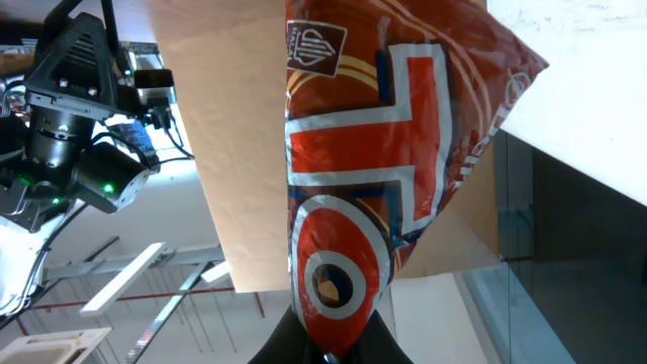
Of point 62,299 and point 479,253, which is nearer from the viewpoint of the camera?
point 479,253

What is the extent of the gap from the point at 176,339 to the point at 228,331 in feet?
1.88

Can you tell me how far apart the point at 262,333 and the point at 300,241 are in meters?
3.74

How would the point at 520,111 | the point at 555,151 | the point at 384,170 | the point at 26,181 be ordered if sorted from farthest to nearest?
the point at 520,111, the point at 555,151, the point at 26,181, the point at 384,170

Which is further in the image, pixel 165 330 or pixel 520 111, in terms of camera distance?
pixel 165 330

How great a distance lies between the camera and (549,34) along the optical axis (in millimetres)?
524

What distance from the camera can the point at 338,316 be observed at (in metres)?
0.07

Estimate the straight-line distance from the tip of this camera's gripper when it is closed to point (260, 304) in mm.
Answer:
3675

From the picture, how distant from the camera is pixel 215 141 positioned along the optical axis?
91.6 cm

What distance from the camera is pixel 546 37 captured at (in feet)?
1.74

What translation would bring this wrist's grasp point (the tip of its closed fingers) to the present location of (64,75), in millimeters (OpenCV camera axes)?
(-223, -125, 182)

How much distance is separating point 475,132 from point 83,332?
12.184 ft

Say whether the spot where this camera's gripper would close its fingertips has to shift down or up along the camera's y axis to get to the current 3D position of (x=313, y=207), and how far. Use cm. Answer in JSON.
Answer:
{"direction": "up", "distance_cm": 2.9}

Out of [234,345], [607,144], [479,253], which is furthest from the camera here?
[234,345]

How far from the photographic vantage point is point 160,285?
3.54m

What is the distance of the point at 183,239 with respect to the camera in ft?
12.40

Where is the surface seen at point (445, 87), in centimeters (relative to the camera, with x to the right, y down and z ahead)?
(2.5, -2.0, 6.8)

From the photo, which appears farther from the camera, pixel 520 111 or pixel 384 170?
pixel 520 111

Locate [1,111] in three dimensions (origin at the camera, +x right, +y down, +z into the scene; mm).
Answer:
(-342, -75, 343)

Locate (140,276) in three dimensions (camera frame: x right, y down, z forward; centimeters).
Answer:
(-202.0, 102.2, 354.1)

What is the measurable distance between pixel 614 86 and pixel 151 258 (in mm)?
4016

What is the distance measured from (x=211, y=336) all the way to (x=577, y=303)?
3.55 metres

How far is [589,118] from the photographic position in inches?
17.58

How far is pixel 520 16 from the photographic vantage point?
2.015ft

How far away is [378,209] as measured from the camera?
0.213ft

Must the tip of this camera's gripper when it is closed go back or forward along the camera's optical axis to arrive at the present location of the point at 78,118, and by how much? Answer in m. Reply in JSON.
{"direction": "forward", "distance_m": 0.245}

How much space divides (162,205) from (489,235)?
360.1cm
